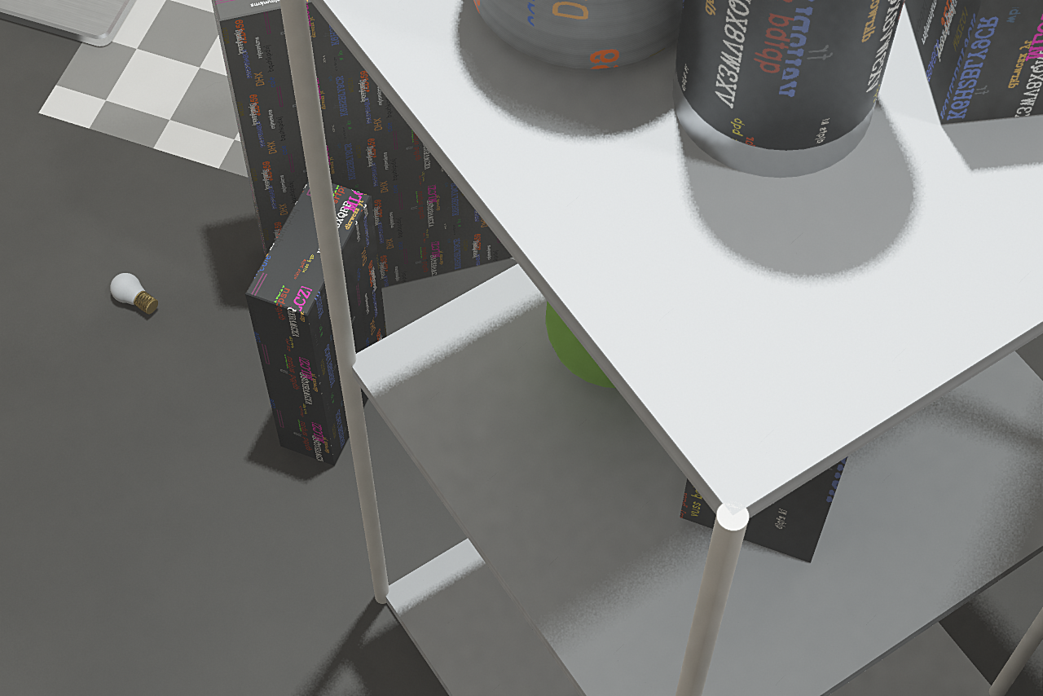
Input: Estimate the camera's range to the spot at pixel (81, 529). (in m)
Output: 1.176
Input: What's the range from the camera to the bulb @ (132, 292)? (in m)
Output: 1.246
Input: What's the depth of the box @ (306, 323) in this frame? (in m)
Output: 1.046
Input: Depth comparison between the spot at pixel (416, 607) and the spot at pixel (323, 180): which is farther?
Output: spot at pixel (416, 607)
